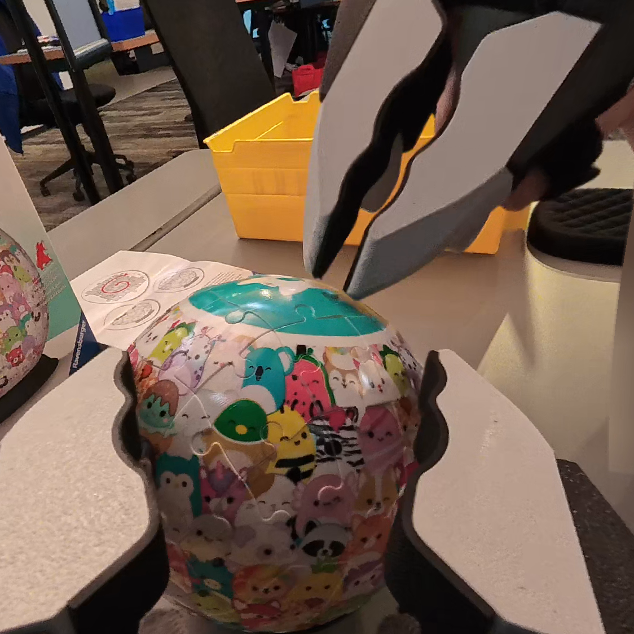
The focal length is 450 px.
Query: Estimate the camera's range to the surface at (315, 14).
Result: about 509.4 cm
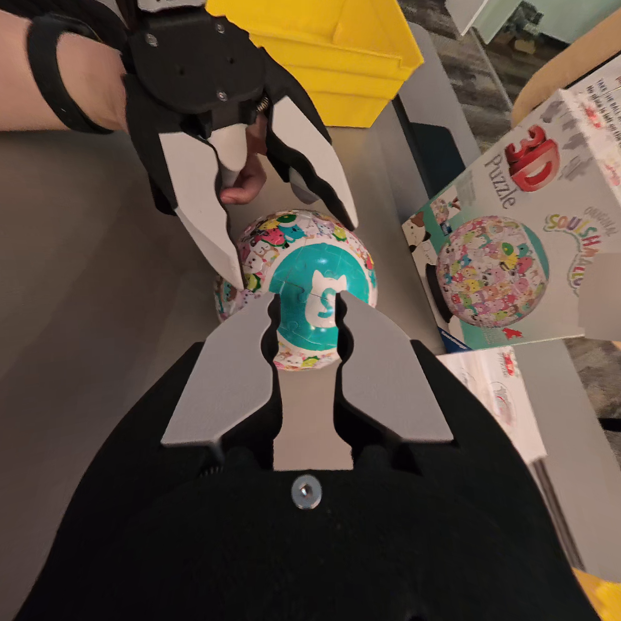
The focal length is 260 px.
Query: Estimate the camera's range to the surface at (535, 273).
Result: about 24.0 cm
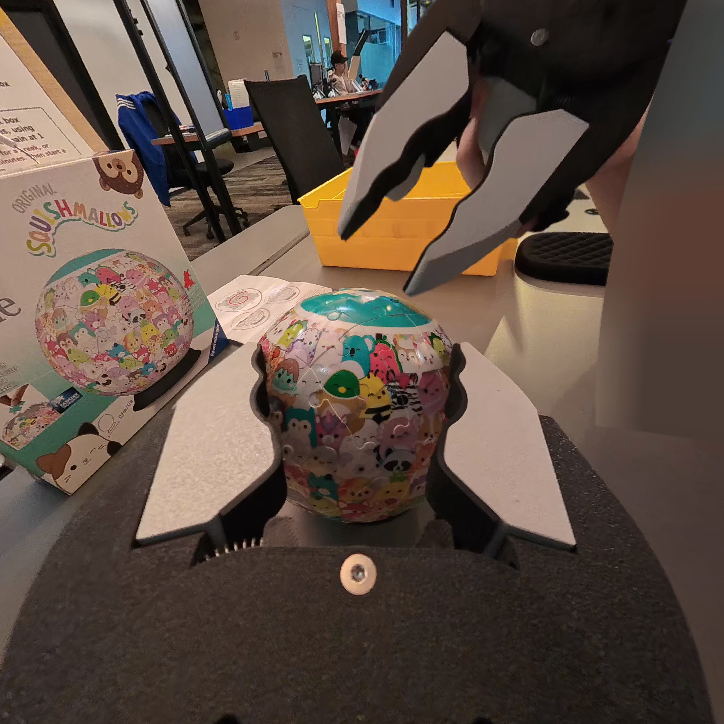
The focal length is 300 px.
Query: Estimate the camera's range to the surface at (88, 133).
Result: about 30.0 cm
